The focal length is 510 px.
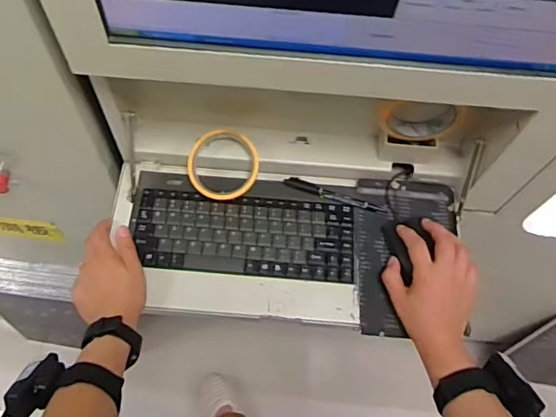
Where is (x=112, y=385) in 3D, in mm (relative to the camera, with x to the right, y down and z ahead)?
(-160, 171, 482)

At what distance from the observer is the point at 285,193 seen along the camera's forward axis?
66.9cm

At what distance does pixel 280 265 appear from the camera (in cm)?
62.4

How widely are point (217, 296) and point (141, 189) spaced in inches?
6.91

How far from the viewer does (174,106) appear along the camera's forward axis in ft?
2.361

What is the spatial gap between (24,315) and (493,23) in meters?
1.123

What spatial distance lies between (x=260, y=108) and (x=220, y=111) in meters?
0.058

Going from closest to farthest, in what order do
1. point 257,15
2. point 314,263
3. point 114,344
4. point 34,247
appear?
point 257,15, point 114,344, point 314,263, point 34,247

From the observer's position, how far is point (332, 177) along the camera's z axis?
67.6cm

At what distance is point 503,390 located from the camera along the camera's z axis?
52.5cm

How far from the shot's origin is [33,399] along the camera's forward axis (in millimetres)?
460

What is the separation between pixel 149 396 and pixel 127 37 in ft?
3.351

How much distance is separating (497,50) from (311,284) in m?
0.320

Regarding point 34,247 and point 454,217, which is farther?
point 34,247

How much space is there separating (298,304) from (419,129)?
0.265 metres

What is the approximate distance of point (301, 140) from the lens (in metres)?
0.685

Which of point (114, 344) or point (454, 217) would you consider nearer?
point (114, 344)

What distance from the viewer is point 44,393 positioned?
0.466m

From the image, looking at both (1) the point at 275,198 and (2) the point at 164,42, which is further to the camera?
(1) the point at 275,198

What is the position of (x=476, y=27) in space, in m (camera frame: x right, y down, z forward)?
(0.160, -0.146, 0.422)

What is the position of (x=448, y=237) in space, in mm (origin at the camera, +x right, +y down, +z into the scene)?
(193, 33, 591)

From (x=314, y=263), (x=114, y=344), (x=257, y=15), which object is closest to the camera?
(x=257, y=15)

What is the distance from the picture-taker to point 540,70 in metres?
0.463
